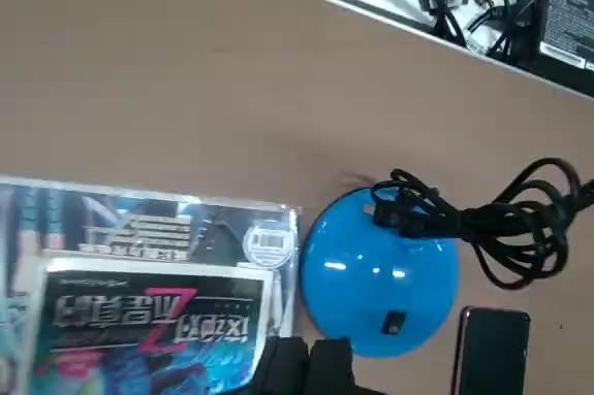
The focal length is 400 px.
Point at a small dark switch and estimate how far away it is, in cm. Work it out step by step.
Location: (393, 323)
Edges: (388, 334), (398, 312)
Apparent span = √((398 − 388)² + (334 − 312)²) = 24 px
Real span ≈ 1.9 cm
Depth = focal length × real span / apparent span = 400 × 1.9 / 24 = 31.7 cm
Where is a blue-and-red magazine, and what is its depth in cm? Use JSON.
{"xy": [134, 291], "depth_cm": 23.8}
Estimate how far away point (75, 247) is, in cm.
25.1
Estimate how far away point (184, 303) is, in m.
0.259
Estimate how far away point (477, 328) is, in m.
0.358
